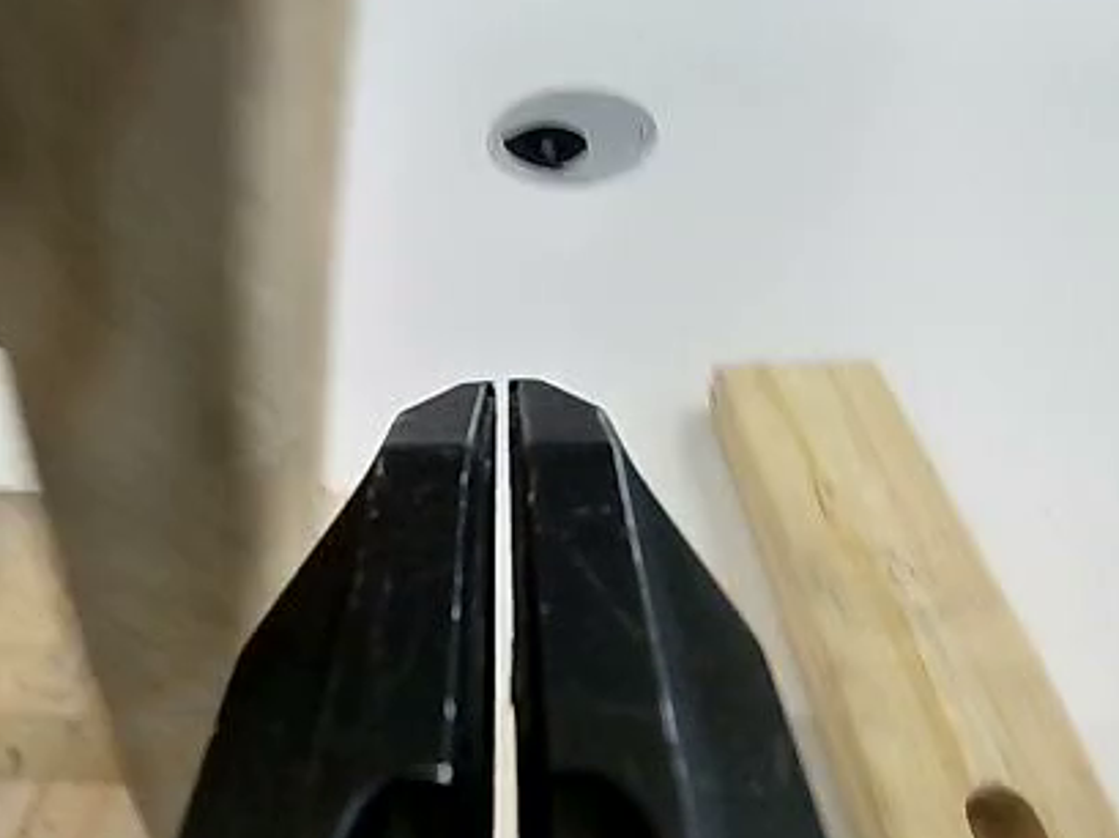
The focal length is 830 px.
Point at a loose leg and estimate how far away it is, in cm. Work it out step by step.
Pixel: (904, 579)
Opposite edges: (815, 734), (1023, 630)
Size in the image = √((1023 − 815)² + (734 − 630)²) = 233 px
Actual size ≈ 4.2 cm
Distance from the camera = focal length × actual size ÷ size in the image = 830 × 4.2 ÷ 233 = 15.0 cm
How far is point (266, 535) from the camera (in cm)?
9.2
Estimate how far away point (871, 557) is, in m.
0.160
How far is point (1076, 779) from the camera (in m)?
0.134
